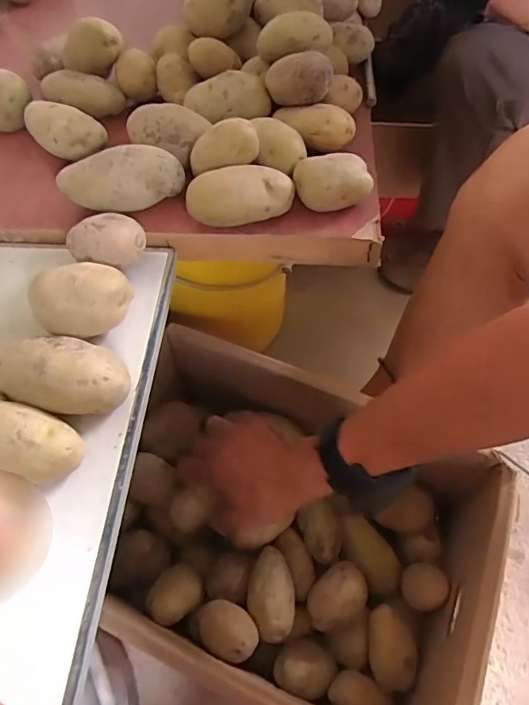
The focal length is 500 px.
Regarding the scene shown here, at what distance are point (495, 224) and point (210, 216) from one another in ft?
0.813

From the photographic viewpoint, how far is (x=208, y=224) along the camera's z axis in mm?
424

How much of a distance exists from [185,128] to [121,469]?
301 millimetres

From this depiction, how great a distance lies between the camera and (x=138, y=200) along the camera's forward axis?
1.400ft

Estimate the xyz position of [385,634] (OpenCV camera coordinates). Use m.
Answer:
(0.123, 0.285, 0.536)

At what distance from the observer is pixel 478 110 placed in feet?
1.790

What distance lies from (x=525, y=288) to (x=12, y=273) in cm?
45.4

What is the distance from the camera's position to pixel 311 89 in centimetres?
44.0

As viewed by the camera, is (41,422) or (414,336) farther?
(414,336)

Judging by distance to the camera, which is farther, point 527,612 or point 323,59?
point 527,612

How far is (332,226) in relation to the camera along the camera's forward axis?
0.434 m

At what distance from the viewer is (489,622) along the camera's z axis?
459 millimetres

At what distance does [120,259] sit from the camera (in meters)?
0.394

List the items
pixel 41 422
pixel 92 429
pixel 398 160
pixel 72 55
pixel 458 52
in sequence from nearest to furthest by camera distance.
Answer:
pixel 41 422 → pixel 92 429 → pixel 72 55 → pixel 458 52 → pixel 398 160

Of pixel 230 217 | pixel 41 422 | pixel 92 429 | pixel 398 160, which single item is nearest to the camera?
pixel 41 422

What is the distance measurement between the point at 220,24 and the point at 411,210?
0.505 m

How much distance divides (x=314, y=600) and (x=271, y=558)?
0.192 feet

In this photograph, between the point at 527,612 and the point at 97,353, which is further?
the point at 527,612

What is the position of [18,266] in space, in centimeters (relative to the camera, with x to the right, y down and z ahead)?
(-21.7, -7.7, 43.9)

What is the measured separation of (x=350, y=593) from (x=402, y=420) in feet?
0.814

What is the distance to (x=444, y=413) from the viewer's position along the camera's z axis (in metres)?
0.370

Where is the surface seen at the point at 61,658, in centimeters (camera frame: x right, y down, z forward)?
(-11.2, 16.8, 29.8)

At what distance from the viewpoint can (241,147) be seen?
1.355ft
